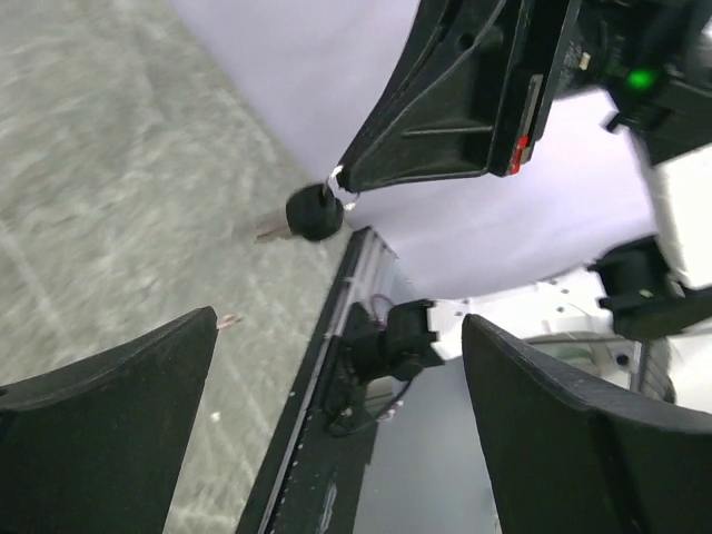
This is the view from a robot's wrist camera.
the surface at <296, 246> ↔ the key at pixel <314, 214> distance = 44.7cm
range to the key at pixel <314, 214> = 19.6cm
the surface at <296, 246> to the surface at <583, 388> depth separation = 55.4cm
